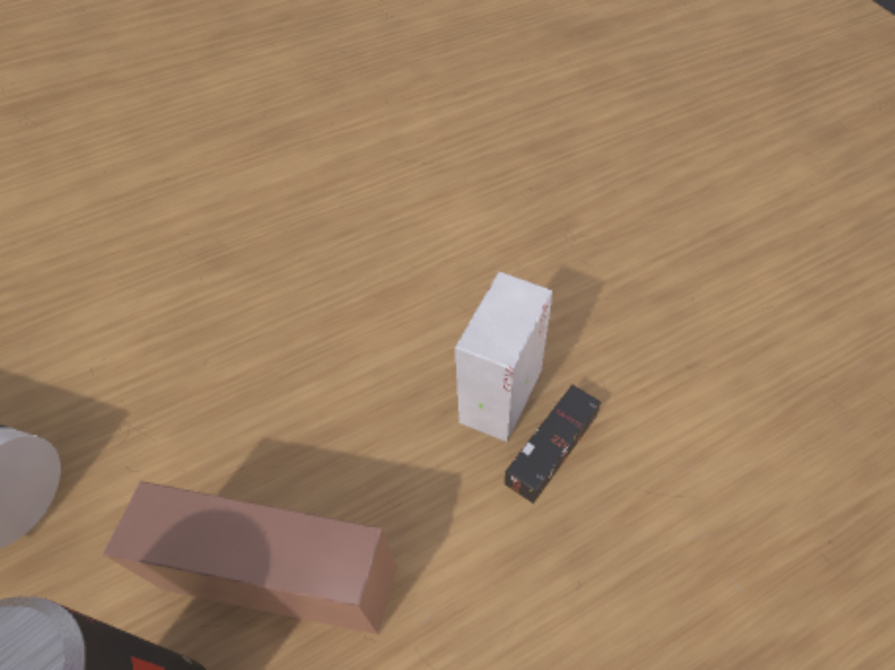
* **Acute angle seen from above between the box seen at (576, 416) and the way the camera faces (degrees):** 41 deg
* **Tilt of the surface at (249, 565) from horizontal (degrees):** 0 deg
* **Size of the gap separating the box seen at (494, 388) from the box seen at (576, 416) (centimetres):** 1.4 centimeters
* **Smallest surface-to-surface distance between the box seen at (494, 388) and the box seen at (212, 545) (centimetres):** 9.2 centimeters
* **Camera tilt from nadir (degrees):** 35 deg
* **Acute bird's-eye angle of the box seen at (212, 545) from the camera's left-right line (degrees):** 13 deg
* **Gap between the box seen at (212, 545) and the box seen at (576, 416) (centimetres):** 7.5 centimeters
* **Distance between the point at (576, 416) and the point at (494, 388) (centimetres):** 6.1 centimeters
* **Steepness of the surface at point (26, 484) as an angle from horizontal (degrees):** 90 deg
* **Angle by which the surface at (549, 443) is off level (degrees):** 0 deg
